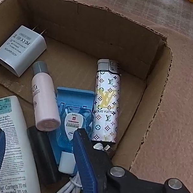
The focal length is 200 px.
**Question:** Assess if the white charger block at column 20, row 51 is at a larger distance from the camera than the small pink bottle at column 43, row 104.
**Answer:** Yes.

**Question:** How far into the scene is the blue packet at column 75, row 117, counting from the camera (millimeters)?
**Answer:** 161 mm.

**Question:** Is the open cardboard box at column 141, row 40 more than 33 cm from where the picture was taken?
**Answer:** No.

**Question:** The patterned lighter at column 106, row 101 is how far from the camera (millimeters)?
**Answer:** 179 mm.

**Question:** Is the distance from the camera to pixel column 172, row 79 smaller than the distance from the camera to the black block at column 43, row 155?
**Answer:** No.

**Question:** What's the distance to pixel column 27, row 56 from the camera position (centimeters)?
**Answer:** 18.5 cm.

